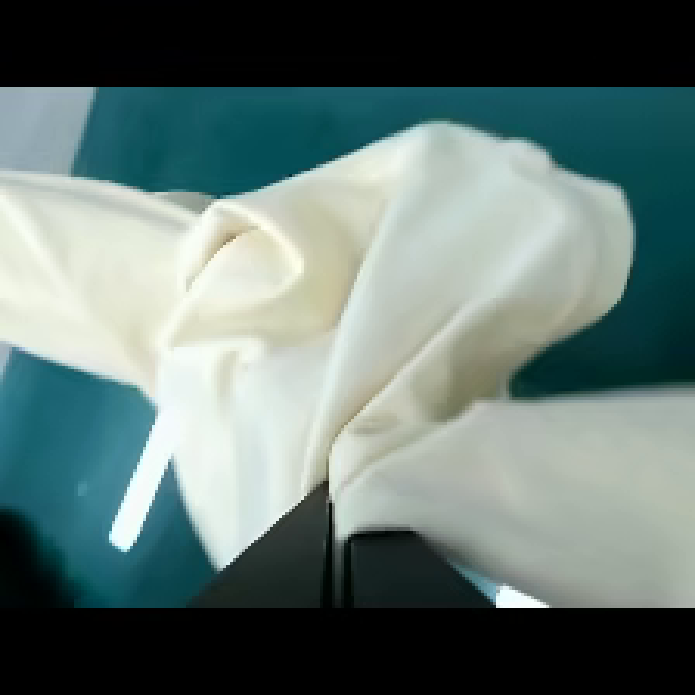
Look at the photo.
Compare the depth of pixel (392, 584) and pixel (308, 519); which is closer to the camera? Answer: Pixel (392, 584).
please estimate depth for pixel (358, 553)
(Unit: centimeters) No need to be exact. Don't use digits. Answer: Thirteen centimetres.
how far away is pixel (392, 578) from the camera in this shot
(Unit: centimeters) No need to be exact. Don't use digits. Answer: Twelve centimetres.
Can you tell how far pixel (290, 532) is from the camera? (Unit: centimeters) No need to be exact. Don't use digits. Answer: Fourteen centimetres.
